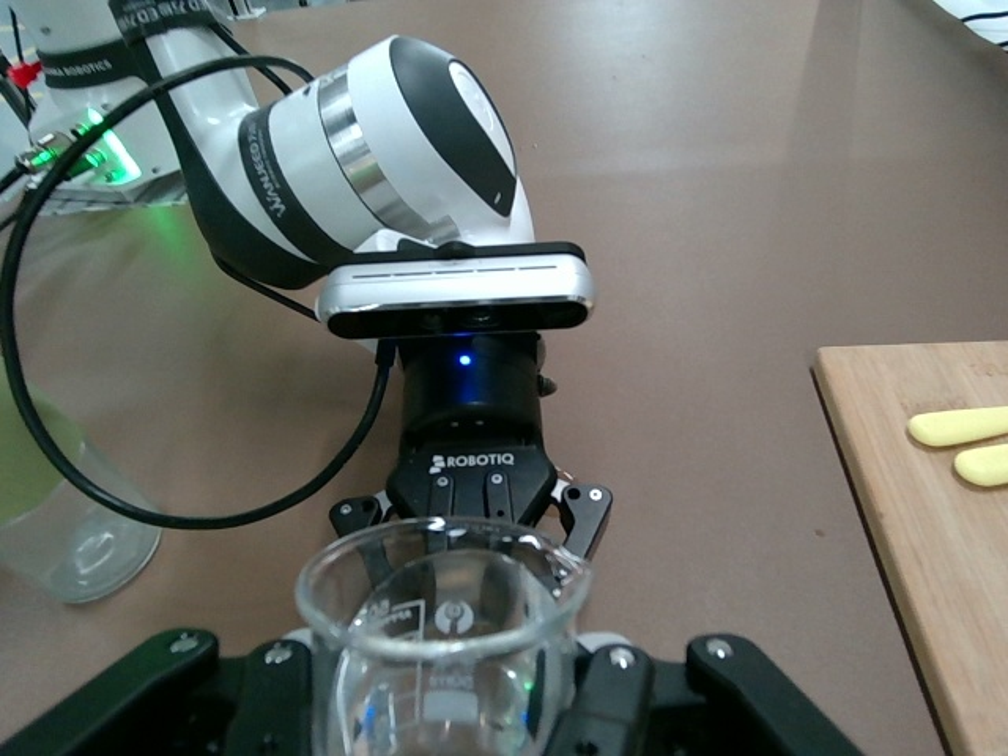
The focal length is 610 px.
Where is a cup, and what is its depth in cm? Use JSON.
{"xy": [438, 618], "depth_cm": 13.5}
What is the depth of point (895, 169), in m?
0.566
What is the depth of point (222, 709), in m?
0.099
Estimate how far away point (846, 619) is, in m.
0.299
